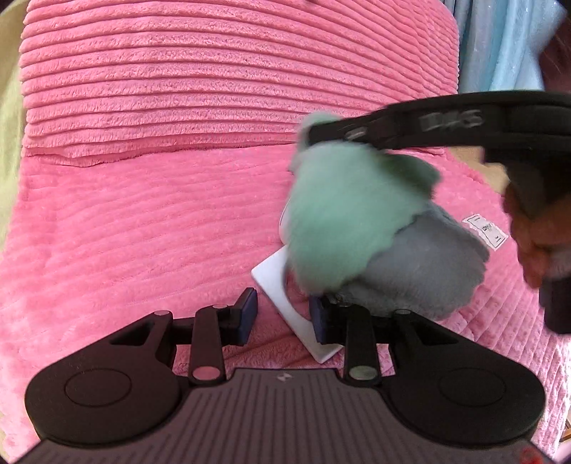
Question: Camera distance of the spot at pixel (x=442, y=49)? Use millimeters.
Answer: 446 mm

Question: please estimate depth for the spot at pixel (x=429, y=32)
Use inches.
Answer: 15 in

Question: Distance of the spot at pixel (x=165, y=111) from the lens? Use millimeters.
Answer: 261 mm

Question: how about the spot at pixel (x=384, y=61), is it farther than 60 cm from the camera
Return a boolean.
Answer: false

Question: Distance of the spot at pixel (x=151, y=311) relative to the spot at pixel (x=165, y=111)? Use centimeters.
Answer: 23 cm

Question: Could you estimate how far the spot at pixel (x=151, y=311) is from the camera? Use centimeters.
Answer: 15 cm

